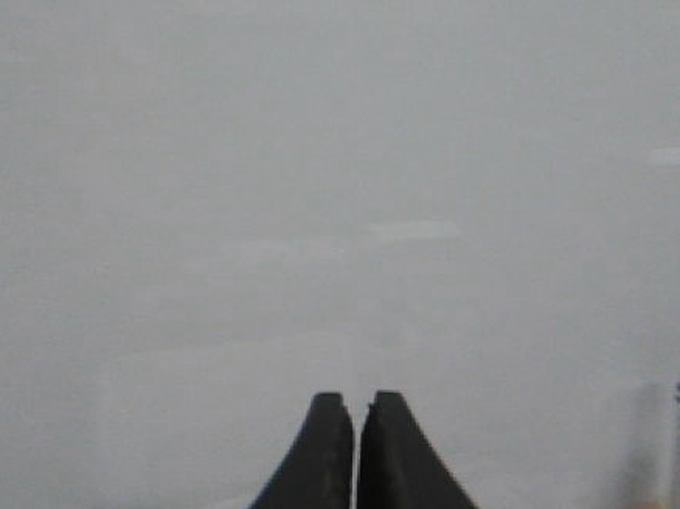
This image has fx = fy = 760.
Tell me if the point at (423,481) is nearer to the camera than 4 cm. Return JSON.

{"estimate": false}

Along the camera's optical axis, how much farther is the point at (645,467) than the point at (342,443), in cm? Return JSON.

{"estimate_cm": 18.0}

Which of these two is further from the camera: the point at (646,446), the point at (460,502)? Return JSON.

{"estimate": "point at (646,446)"}

